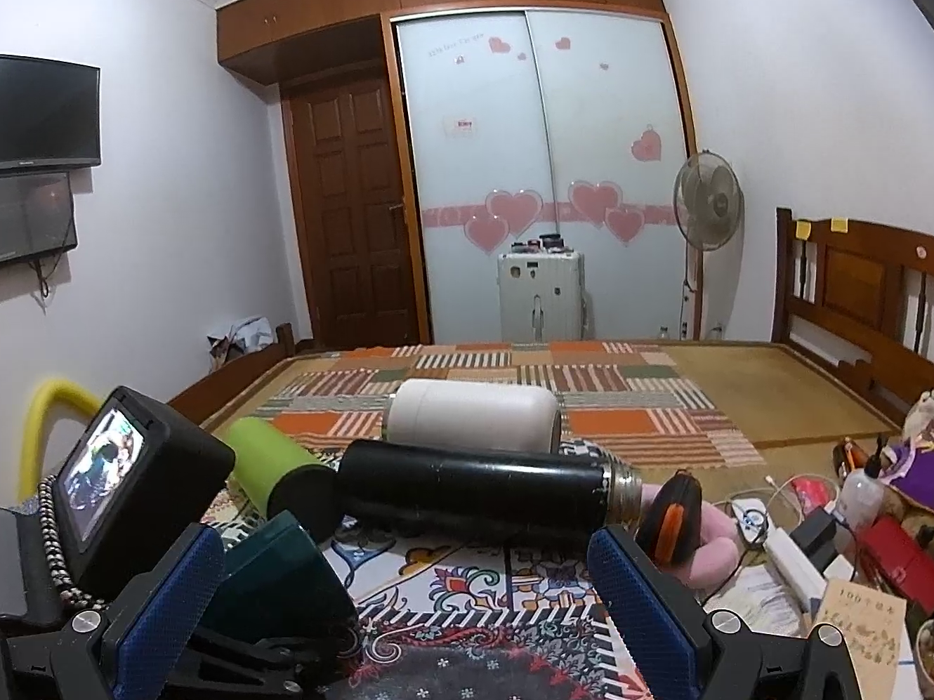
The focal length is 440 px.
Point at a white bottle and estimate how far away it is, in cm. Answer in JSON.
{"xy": [473, 415], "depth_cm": 32.3}
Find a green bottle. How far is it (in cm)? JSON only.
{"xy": [277, 464], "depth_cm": 30.3}
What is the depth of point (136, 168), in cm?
137.7
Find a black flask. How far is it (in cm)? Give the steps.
Position in the image: (480, 492)
Endpoints: (486, 542), (492, 450)
Size in the image = sqrt((492 - 486)^2 + (542 - 450)^2) = 92 px
Actual size: about 6.0 cm
Distance = focal length * actual size / size in the image = 440 * 6.0 / 92 = 28.7 cm
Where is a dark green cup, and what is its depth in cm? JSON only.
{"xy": [277, 576], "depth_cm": 19.0}
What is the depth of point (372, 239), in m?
2.71
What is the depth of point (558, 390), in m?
0.99
